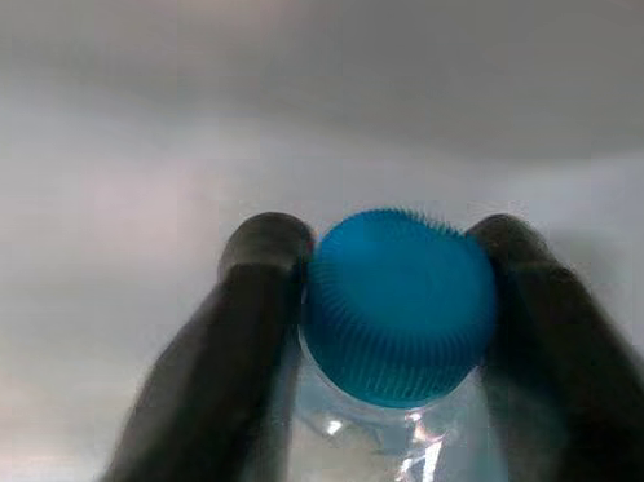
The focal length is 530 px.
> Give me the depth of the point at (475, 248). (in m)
0.084 m from the camera.
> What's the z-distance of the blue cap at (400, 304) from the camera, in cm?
Somewhere near 7.7 cm.
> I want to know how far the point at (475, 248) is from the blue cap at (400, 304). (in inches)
They're about 0.7 in apart.
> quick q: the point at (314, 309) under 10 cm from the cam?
Yes.
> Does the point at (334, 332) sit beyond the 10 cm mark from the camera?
No.
